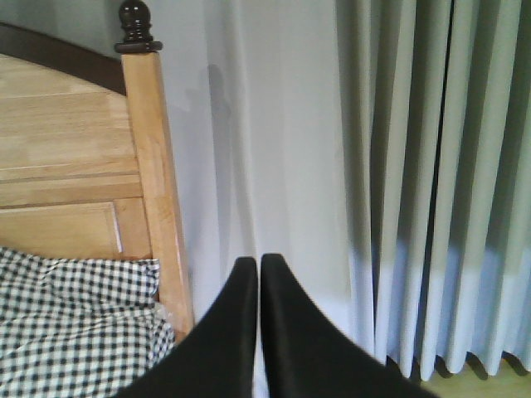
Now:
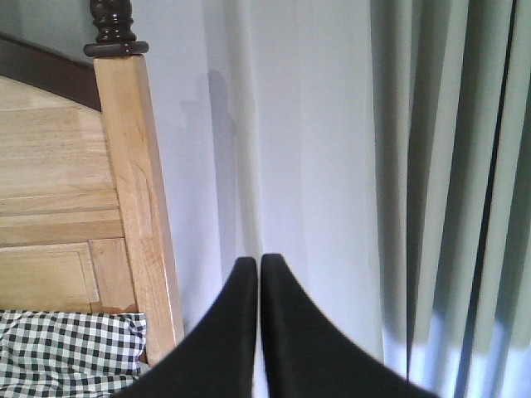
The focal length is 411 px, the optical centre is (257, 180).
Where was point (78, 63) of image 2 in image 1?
[109, 58]
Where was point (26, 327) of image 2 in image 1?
[64, 270]
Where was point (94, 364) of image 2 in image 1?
[118, 298]
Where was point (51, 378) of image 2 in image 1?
[84, 307]
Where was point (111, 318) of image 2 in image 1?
[131, 263]
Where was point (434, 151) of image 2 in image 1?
[391, 131]
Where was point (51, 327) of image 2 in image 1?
[83, 269]
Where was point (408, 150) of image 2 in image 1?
[371, 131]
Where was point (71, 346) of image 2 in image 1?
[100, 284]
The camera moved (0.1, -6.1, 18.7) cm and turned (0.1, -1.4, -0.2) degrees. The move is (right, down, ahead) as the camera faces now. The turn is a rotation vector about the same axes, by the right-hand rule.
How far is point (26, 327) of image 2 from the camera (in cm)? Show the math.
In image 1: (64, 270)
Lens distortion: small
With the camera's turn undone = (64, 270) rotated by (-0.1, 1.4, 0.2) degrees = (76, 269)
Parallax in y = 269 − 327 = -58 px
Pixels from centre = 269 − 180 = 89 px
Depth = (focal length × move down − pixels from centre × move ahead) ÷ parallax = (411 × (-6.1) − 89 × 18.7) ÷ (-58) = (-2507.1 − 1664.3) ÷ (-58) = -4171.4 ÷ (-58) = 71.9 cm
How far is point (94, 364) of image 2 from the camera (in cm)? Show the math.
In image 1: (118, 298)
Lens distortion: small
With the camera's turn undone = (118, 298) rotated by (-0.1, 1.4, 0.2) degrees = (129, 297)
Parallax in y = 297 − 364 = -67 px
Pixels from centre = 297 − 180 = 117 px
Depth = (focal length × move down − pixels from centre × move ahead) ÷ parallax = (411 × (-6.1) − 117 × 18.7) ÷ (-67) = (-2507.1 − 2187.9) ÷ (-67) = -4695 ÷ (-67) = 70.1 cm
